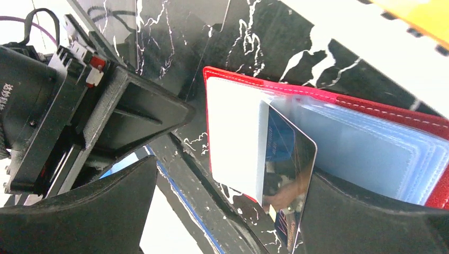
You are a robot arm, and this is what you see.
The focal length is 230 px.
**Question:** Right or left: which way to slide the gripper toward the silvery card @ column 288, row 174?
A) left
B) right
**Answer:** B

